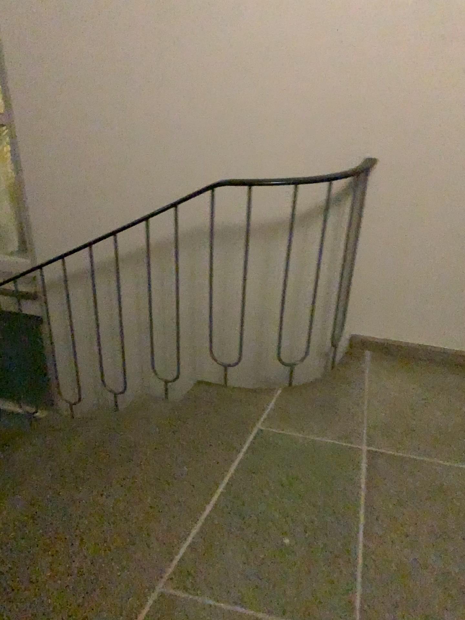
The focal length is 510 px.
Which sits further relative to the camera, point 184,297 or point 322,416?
point 184,297

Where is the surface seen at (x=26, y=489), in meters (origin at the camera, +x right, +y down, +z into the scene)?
(-0.83, 0.75, 2.08)

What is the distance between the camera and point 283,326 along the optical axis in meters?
2.40

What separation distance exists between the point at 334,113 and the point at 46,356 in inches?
77.0

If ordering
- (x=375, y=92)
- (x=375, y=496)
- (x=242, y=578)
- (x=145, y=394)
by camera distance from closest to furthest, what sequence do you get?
1. (x=242, y=578)
2. (x=375, y=496)
3. (x=375, y=92)
4. (x=145, y=394)

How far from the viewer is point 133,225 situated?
2373mm

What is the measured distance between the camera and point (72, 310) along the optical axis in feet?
9.48

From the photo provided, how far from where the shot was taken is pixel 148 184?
245cm

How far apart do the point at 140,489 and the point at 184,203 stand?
4.10ft

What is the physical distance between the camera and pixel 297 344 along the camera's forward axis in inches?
96.3

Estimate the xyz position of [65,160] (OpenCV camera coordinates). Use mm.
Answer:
(-817, -705, 2523)

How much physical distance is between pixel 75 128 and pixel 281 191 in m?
1.02

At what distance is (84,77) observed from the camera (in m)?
2.30

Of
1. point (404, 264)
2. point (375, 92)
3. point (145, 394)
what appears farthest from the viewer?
point (145, 394)

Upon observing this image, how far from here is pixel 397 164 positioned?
211cm

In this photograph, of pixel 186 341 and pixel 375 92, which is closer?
pixel 375 92

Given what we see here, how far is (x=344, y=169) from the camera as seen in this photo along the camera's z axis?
2.17 metres

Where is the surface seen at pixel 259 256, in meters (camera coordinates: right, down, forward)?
(0.13, -0.22, 2.43)

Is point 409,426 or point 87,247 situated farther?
point 87,247

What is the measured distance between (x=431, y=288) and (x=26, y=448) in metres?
2.10

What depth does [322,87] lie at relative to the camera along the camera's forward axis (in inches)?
80.7

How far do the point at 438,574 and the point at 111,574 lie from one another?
3.09 feet

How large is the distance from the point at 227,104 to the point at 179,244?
0.64 m
